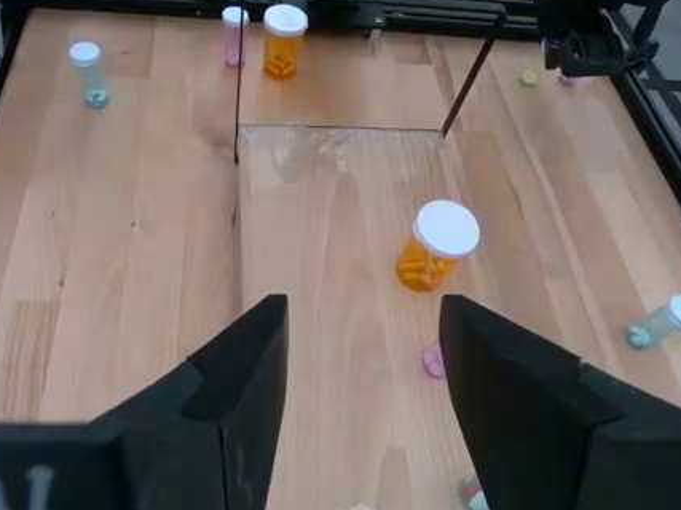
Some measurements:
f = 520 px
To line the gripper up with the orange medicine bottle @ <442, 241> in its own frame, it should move 8.1 centimeters to the right and 7.3 centimeters down.
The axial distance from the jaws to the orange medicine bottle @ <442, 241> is 23.7 centimeters.
